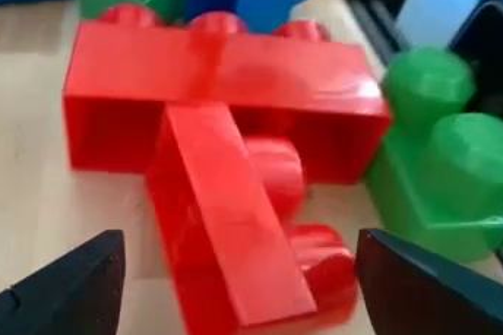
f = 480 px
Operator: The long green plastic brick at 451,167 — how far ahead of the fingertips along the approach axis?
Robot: Around 0.025 m.
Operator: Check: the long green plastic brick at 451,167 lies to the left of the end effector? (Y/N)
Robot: N.
